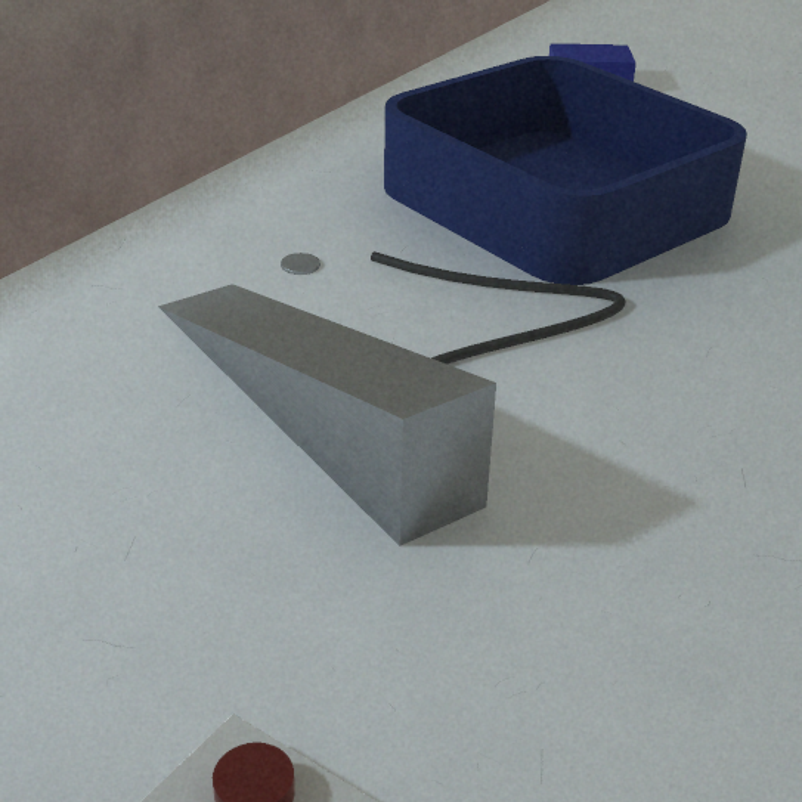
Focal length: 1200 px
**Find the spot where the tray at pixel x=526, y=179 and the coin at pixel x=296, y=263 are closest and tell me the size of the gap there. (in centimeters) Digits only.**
7.8

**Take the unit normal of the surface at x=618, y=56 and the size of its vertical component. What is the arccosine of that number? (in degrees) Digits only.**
2

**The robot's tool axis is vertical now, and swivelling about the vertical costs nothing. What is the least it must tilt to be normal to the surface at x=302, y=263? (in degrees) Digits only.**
1

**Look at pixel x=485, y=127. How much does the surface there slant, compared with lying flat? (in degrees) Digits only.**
90

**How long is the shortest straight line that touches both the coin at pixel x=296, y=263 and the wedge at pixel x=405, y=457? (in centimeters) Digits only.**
2.8

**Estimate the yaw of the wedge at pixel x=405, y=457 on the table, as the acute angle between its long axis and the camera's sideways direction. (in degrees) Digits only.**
55

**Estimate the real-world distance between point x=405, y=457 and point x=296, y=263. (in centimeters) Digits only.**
22.2

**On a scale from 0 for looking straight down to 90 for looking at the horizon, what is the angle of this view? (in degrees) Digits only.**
55

